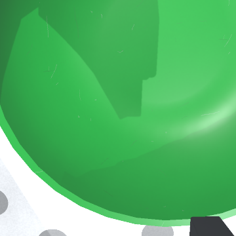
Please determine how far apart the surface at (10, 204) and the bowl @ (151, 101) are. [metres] 0.086 metres or so.
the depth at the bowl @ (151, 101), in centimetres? Somewhere near 15.7 centimetres.
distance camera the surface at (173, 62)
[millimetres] About 151 millimetres from the camera.
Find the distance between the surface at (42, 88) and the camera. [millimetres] Somewhere near 141 millimetres.
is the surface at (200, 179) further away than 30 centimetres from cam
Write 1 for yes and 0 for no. 0
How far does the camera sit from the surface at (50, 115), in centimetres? I'd say 14.2 centimetres.
